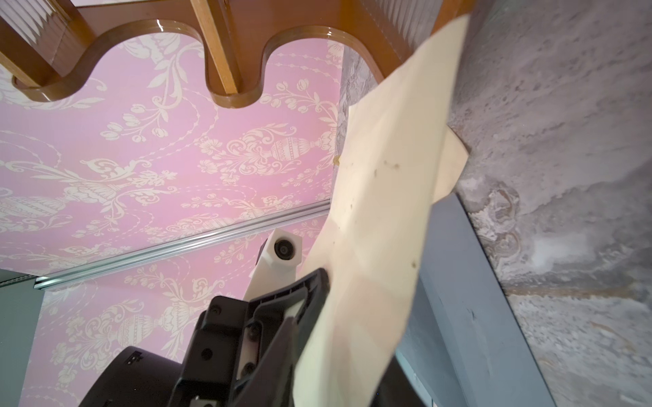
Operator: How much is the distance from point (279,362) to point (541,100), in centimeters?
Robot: 16 cm
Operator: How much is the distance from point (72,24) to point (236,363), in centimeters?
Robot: 29 cm
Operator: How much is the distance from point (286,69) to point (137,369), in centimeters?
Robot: 41 cm
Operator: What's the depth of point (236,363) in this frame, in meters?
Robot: 0.14 m
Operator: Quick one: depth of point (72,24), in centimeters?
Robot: 20 cm
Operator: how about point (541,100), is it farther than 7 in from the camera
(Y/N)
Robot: N
